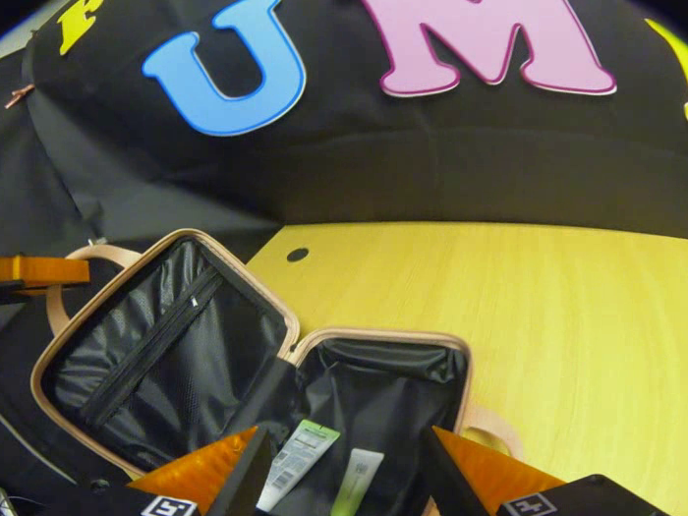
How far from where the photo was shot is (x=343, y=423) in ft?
1.073

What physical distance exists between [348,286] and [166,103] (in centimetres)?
54.6

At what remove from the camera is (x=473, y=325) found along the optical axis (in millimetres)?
417

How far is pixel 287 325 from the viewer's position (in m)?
0.417

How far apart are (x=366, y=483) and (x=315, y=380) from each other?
16.8 centimetres

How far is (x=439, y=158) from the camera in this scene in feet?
1.632

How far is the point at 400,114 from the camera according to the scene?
0.446 metres

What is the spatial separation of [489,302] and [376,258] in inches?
9.67

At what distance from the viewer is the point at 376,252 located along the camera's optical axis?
0.633m

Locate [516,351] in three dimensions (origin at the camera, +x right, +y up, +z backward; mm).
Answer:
(233, -133, -357)

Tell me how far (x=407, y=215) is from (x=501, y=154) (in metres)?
0.261

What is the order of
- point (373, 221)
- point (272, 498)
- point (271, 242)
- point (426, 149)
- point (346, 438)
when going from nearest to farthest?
point (272, 498) < point (346, 438) < point (426, 149) < point (373, 221) < point (271, 242)

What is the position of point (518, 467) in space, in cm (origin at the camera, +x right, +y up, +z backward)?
(6.9, -8.7, -8.0)

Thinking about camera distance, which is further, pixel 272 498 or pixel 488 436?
pixel 488 436

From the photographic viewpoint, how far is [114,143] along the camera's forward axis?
0.537m

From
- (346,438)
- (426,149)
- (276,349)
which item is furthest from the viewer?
(426,149)

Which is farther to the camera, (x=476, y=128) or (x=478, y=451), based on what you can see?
(x=476, y=128)

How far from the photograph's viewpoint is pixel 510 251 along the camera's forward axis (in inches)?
20.41

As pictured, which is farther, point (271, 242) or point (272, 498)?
point (271, 242)

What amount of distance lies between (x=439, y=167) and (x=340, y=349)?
0.380 m

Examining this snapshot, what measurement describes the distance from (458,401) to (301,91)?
21.11 inches

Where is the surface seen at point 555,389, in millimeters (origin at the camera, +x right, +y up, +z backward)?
(264, -171, -288)

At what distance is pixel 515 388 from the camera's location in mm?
313
